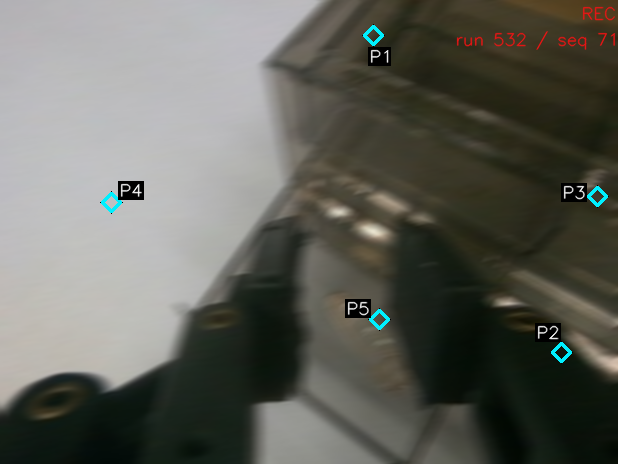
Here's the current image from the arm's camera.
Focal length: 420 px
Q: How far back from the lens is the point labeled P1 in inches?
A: 5.2 inches
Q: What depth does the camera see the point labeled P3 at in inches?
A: 3.4 inches
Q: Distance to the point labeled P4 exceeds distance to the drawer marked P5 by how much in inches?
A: 1.4 inches
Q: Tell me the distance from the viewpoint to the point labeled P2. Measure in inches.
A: 2.5 inches
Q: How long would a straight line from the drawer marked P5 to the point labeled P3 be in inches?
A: 4.3 inches
